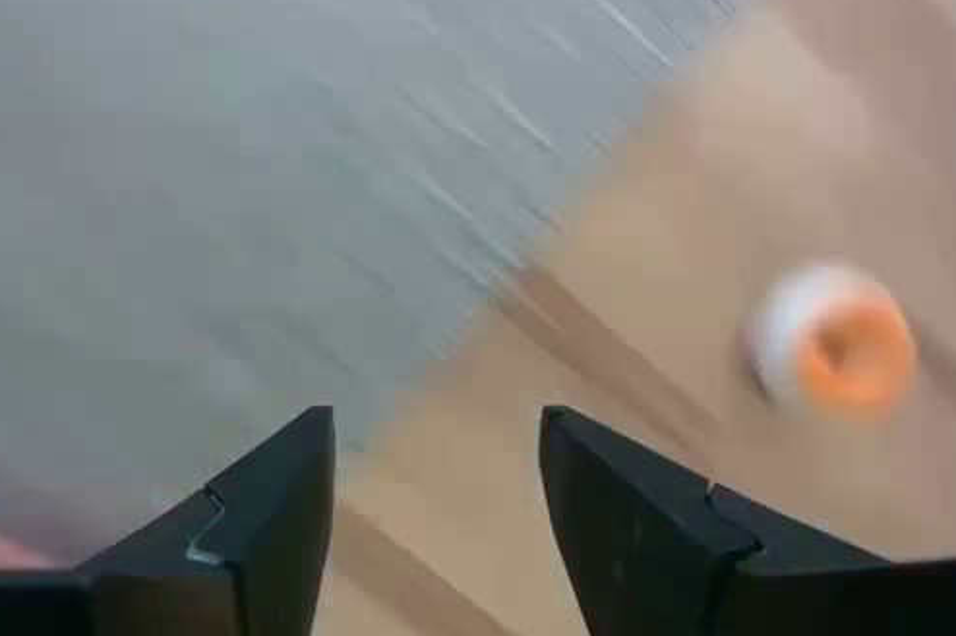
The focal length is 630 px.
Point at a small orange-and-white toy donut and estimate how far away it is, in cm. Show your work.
Position in the image: (831, 343)
Edge pixels: (821, 410), (845, 267)
Apparent size = √((845 - 821)² + (410 - 267)²) = 145 px
Real size ≈ 5.1 cm
Depth = focal length · real size / apparent size = 630 · 5.1 / 145 = 22.2 cm
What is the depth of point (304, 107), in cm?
19.8
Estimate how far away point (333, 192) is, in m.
0.200
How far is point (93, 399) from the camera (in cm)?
19.7
